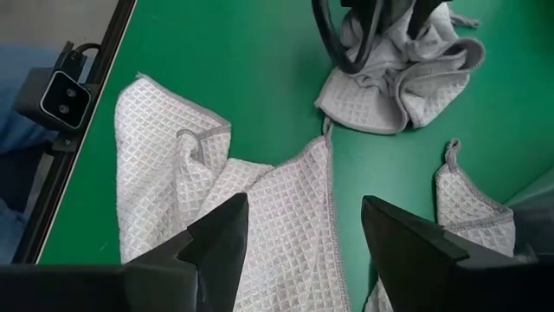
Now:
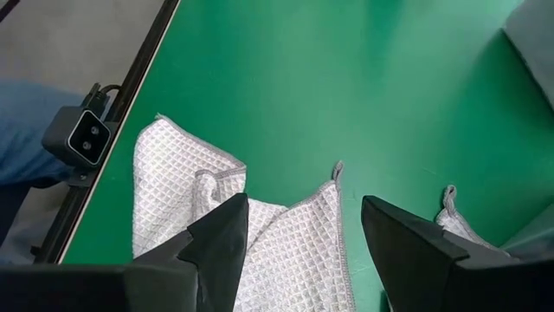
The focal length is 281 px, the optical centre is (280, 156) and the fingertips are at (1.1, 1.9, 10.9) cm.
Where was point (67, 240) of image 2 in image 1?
[54, 213]
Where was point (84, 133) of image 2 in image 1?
[59, 96]
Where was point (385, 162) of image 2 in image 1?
[381, 115]
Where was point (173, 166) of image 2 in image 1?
[156, 127]
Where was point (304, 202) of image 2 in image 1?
[291, 160]
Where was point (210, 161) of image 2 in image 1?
[194, 121]
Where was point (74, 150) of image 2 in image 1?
[49, 114]
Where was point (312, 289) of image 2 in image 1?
[297, 249]
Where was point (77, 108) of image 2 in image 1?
[49, 69]
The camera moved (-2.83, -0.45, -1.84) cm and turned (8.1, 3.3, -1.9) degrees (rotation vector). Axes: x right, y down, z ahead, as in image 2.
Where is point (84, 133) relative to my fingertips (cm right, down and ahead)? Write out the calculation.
Same point in image 1: (59, 96)
Lens distortion: small
Without the rotation = (59, 96) rotated by (-8.1, -3.3, 1.9) degrees = (38, 127)
Disparity in x = 38 - 84 = -46 px
Pixels from centre = 38 - 280 = -242 px
Depth = (focal length · move right - pixels from centre · move ahead) / disparity = (281 · (-2.83) - (-242) · (-1.84)) / (-46) = (-795.23 - 445.28) / (-46) = -1240.51 / (-46) = 27.0 cm
Right of the camera ≈ -19.1 cm
Down from the camera ≈ -2.3 cm
From the fingertips = (right, down, depth) - fingertips = (-19.1, -2.3, 27.0) - (1.1, 1.9, 10.9) = (-20.2, -4.2, 16.1) cm
Between the fingers? no
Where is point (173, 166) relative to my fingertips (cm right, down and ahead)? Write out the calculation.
Same point in image 1: (156, 127)
Lens distortion: small
Without the rotation = (156, 127) rotated by (-8.1, -3.3, 1.9) degrees = (137, 162)
Disparity in x = 137 - 173 = -36 px
Pixels from centre = 137 - 280 = -143 px
Depth = (focal length · move right - pixels from centre · move ahead) / disparity = (281 · (-2.83) - (-143) · (-1.84)) / (-36) = (-795.23 - 263.12) / (-36) = -1058.35 / (-36) = 29.4 cm
Right of the camera = (x - centre x) · depth / focal length = (173 - 280) · 29.4 / 281 = -11.2 cm
Down from the camera = (y - centre y) · depth / focal length = (166 - 156) · 29.4 / 281 = 1.0 cm
From the fingertips = (right, down, depth) - fingertips = (-11.2, 1.0, 29.4) - (1.1, 1.9, 10.9) = (-12.3, -0.9, 18.5) cm
Between the fingers? no
